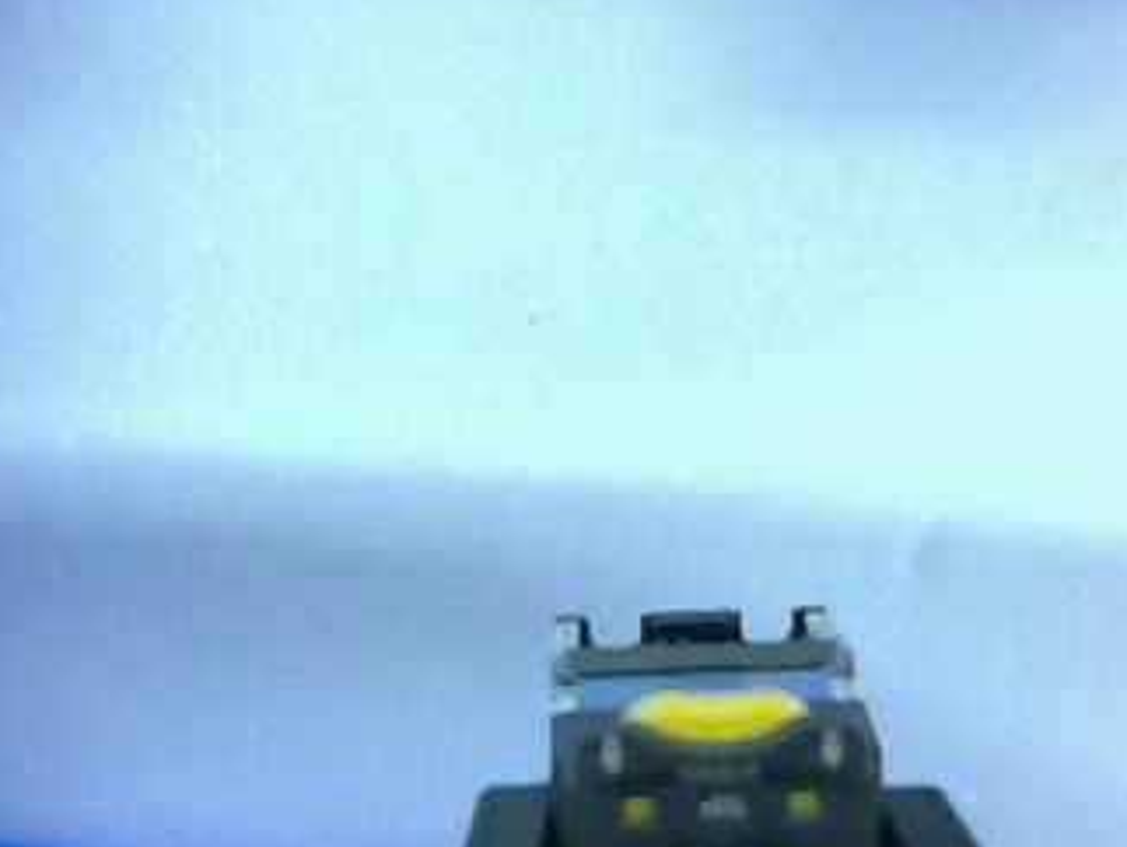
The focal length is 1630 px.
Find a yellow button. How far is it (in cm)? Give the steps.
Location: (736, 715)
Edges: (628, 720), (806, 713)
Size in the image = √((806 − 628)² + (720 − 713)²) = 178 px
Actual size ≈ 1.6 cm
Depth = focal length × actual size / size in the image = 1630 × 1.6 / 178 = 14.7 cm
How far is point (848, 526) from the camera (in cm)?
27.8
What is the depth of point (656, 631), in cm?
17.9
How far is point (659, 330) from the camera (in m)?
0.271
